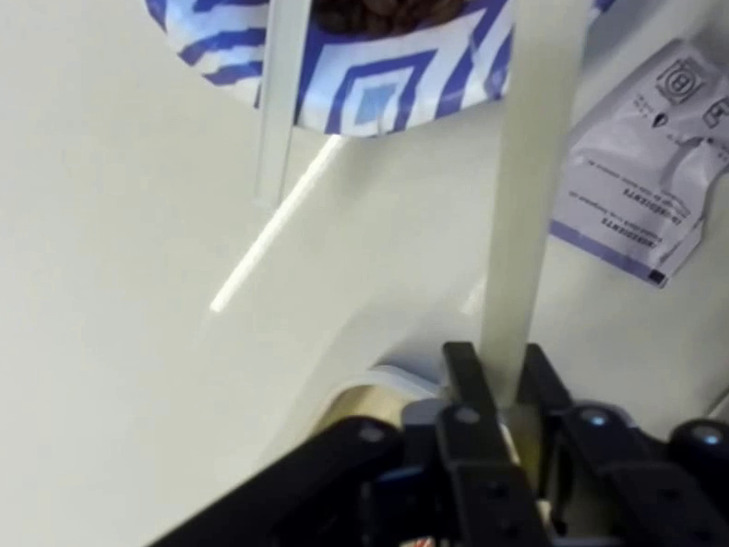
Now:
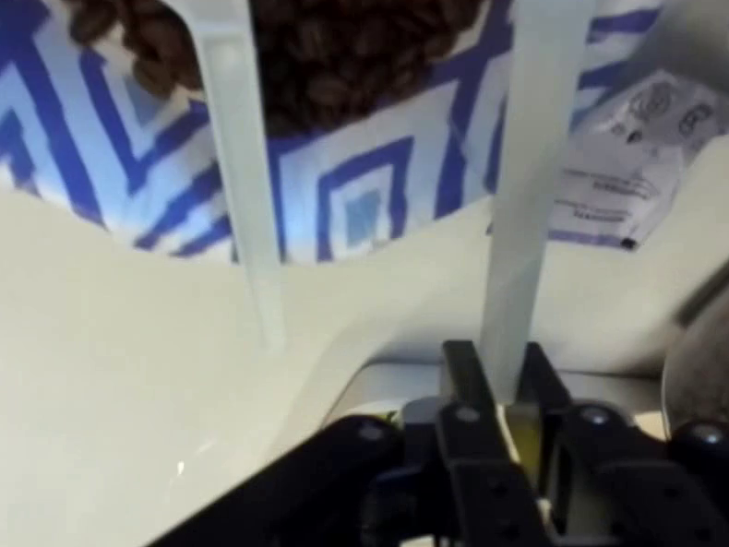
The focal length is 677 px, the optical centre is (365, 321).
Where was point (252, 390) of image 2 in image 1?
[261, 364]
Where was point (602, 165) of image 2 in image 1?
[631, 165]
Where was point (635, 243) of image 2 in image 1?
[663, 278]
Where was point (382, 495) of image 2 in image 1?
on the gripper
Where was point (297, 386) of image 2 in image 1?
[305, 373]
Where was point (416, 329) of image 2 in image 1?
[432, 333]
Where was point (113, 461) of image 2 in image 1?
[112, 417]
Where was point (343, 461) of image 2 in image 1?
on the gripper
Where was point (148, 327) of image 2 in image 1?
[185, 247]
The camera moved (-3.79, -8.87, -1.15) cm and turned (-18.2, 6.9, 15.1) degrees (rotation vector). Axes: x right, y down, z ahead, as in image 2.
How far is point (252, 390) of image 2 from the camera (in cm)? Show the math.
Match in image 1: (261, 364)
Lens distortion: small
Corrected for the turn = (261, 364) rotated by (18.2, -6.9, -15.1) degrees = (159, 184)
Shift in y = 184 - 390 = -206 px
Pixels from centre = 184 - 321 = -137 px
Depth = (focal length · move down - pixels from centre · move ahead) / shift = (677 · (-8.87) - (-137) · (-1.15)) / (-206) = (-6004.99 - 157.55) / (-206) = -6162.54 / (-206) = 29.9 cm
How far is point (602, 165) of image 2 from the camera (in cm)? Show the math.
Match in image 1: (631, 165)
Lens distortion: small
Corrected for the turn = (631, 165) rotated by (18.2, -6.9, -15.1) degrees = (489, -140)
Shift in y = -140 - 165 = -305 px
Pixels from centre = -140 - 321 = -461 px
Depth = (focal length · move down - pixels from centre · move ahead) / shift = (677 · (-8.87) - (-461) · (-1.15)) / (-305) = (-6004.99 - 530.15) / (-305) = -6535.14 / (-305) = 21.4 cm
